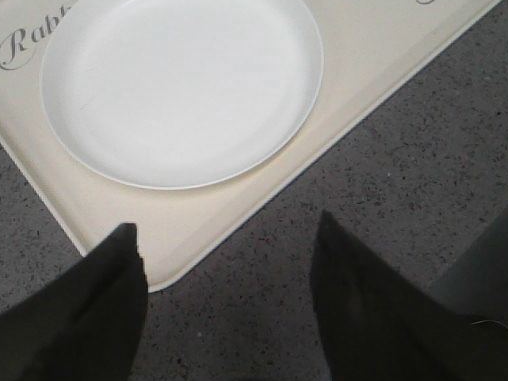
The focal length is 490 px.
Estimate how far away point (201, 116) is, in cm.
31.9
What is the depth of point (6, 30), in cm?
37.1
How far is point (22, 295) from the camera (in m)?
0.279
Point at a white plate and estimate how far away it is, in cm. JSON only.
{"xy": [182, 72], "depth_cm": 33.6}
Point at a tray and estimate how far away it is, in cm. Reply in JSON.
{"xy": [386, 13], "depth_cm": 34.6}
